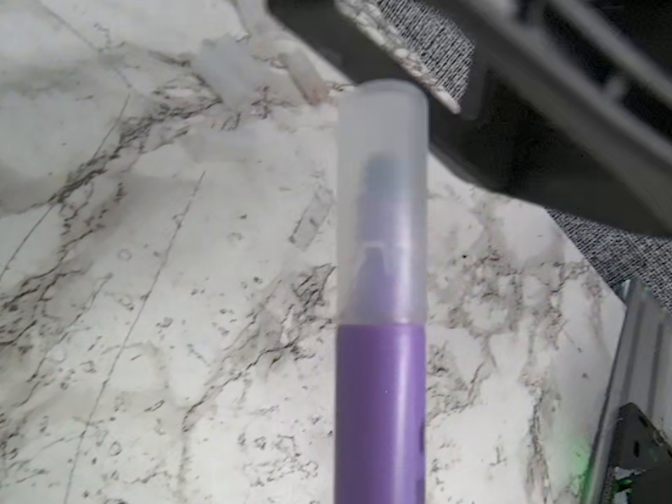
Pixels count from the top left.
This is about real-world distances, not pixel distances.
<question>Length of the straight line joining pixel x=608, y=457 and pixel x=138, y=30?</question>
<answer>40.2 centimeters</answer>
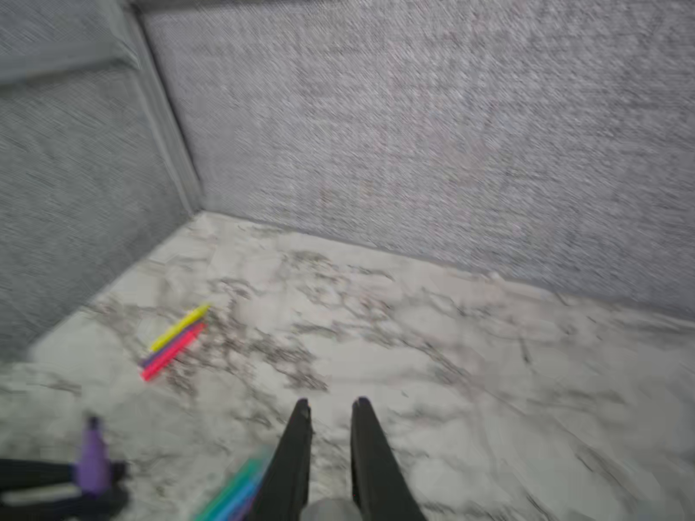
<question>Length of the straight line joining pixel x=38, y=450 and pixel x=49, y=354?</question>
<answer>17.2 centimeters</answer>
